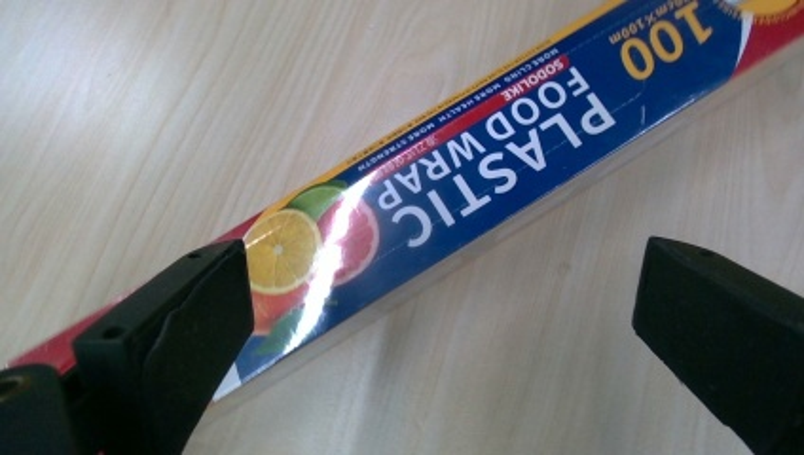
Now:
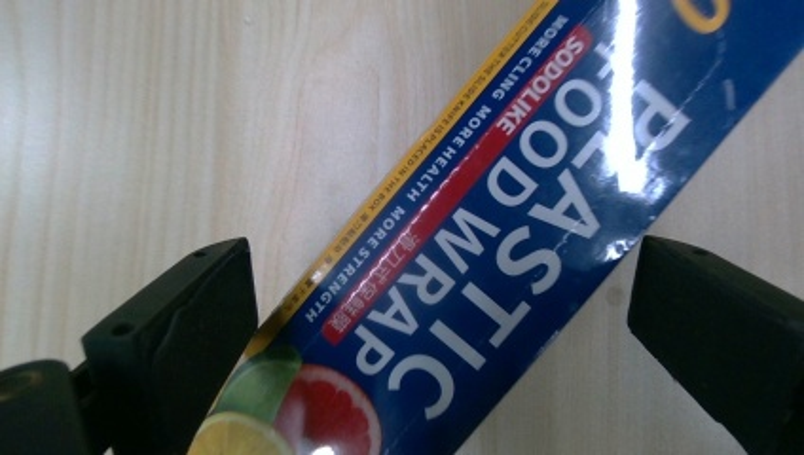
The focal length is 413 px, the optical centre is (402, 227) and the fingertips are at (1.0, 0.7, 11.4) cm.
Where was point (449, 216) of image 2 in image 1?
[459, 134]
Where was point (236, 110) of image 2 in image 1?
[343, 77]
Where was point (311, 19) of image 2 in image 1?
[412, 36]
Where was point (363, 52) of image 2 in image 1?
[438, 64]
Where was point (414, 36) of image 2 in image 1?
[475, 63]
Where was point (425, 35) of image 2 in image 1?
[483, 64]
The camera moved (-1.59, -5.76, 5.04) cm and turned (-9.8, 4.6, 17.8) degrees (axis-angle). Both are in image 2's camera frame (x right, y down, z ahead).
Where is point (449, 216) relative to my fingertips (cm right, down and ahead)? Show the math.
In image 1: (459, 134)
Lens distortion: small
Corrected for the turn = (459, 134) rotated by (9.8, -4.6, -17.8) degrees = (384, 49)
Shift in y = 49 − 216 = -167 px
Pixels from centre = 49 − 227 = -178 px
Depth = (focal length × move down − pixels from centre × move ahead) ÷ shift = (413 × (-5.76) − (-178) × 5.04) ÷ (-167) = (-2378.88 − (-897.12)) ÷ (-167) = -1481.76 ÷ (-167) = 8.9 cm
Right of the camera = (x − centre x) × depth ÷ focal length = (449 − 402) × 8.9 ÷ 413 = 1.0 cm
Down from the camera = (y − centre y) × depth ÷ focal length = (216 − 227) × 8.9 ÷ 413 = -0.2 cm
From the fingertips = (right, down, depth) − fingertips = (1.0, -0.2, 8.9) − (1.0, 0.7, 11.4) = (0.0, -0.9, -2.5) cm
Between the fingers? maybe
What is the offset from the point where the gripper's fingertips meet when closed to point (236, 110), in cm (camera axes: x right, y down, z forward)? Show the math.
In image 1: (343, 77)
Lens distortion: small
Corrected for the turn = (343, 77) rotated by (9.8, -4.6, -17.8) degrees = (244, 22)
Shift in y = 22 − 110 = -88 px
Pixels from centre = 22 − 227 = -205 px
Depth = (focal length × move down − pixels from centre × move ahead) ÷ shift = (413 × (-5.76) − (-205) × 5.04) ÷ (-88) = (-2378.88 − (-1033.2)) ÷ (-88) = -1345.68 ÷ (-88) = 15.3 cm
Right of the camera = (x − centre x) × depth ÷ focal length = (236 − 402) × 15.3 ÷ 413 = -6.1 cm
Down from the camera = (y − centre y) × depth ÷ focal length = (110 − 227) × 15.3 ÷ 413 = -4.3 cm
From the fingertips = (right, down, depth) − fingertips = (-6.1, -4.3, 15.3) − (1.0, 0.7, 11.4) = (-7.1, -5.0, 3.9) cm
Between the fingers? no
